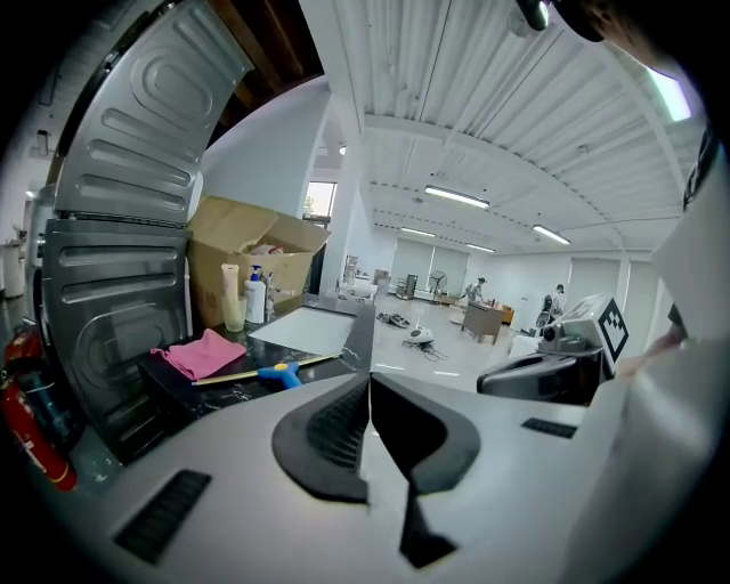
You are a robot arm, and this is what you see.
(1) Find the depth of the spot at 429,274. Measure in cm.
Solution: That's 445.1 centimetres.
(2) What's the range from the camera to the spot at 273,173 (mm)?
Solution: 1148 millimetres, roughly.
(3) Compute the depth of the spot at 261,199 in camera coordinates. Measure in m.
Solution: 1.187 metres, roughly.
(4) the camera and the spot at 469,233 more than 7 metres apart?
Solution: No.
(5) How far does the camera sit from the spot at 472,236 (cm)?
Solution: It's about 409.5 centimetres away.
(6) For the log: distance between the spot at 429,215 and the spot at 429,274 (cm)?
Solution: I'd say 156.3 centimetres.
